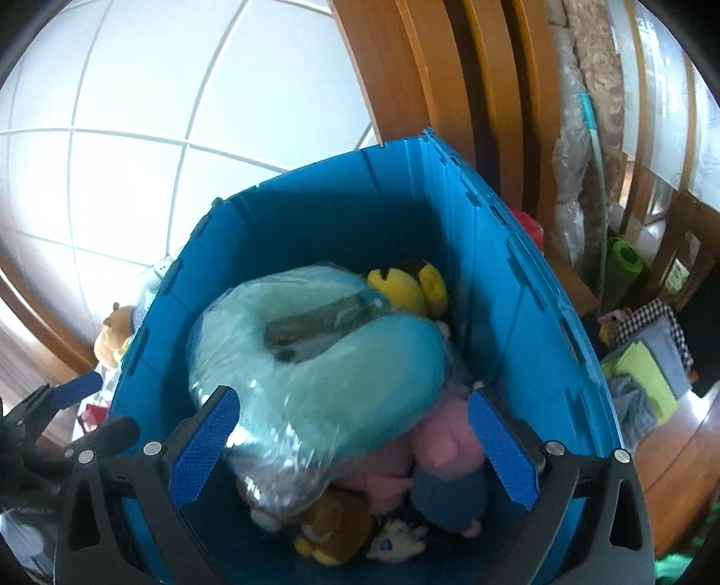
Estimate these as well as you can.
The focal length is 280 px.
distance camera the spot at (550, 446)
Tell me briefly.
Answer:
Somewhere near 6.2 cm.
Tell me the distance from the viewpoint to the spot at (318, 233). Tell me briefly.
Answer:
50.8 cm, roughly.
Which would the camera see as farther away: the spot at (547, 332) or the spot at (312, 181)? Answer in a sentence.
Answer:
The spot at (312, 181), it's more distant.
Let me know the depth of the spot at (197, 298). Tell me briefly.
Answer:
34.6 cm.
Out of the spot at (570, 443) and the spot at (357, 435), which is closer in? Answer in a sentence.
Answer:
The spot at (570, 443) is closest.
